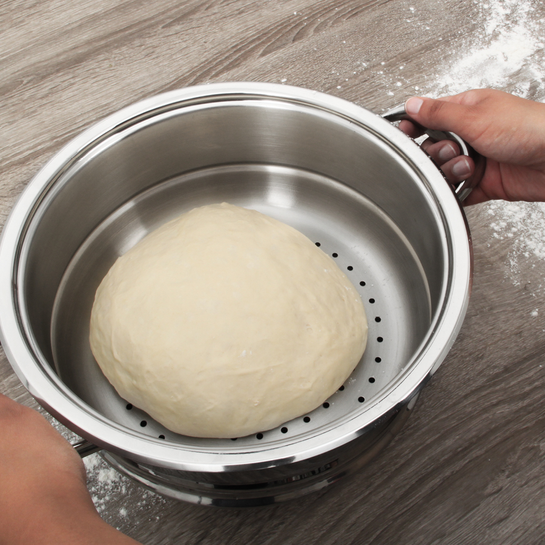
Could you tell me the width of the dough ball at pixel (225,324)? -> 19.2 cm
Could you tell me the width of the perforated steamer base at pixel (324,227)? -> 31.2 cm
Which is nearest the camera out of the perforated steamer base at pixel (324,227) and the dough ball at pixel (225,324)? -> the dough ball
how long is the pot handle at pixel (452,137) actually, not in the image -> 8.8 cm
